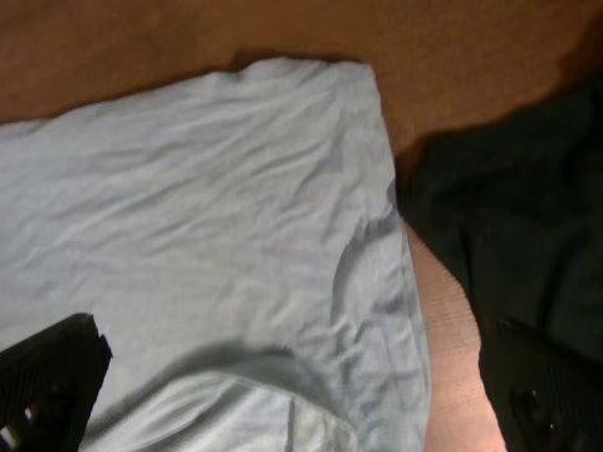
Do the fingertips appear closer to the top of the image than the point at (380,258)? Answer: No.
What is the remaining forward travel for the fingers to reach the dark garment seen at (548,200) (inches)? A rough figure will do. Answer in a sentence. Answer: Projected onto the approach axis, the distance from the fingertips to the dark garment seen at (548,200) comes to 6 in.
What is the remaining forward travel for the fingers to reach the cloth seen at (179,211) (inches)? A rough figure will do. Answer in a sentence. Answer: Projected onto the approach axis, the distance from the fingertips to the cloth seen at (179,211) comes to 7 in.
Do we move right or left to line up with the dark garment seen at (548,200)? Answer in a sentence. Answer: The lateral correction needed for the dark garment seen at (548,200) is to the right.
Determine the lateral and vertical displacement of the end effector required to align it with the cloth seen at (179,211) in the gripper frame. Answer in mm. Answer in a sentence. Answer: To center the cloth seen at (179,211) on the tool axis, the gripper moves 77 mm left and 35 mm down.
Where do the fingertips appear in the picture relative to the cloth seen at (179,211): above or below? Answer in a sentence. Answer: The fingertips appear below the cloth seen at (179,211) in the picture.
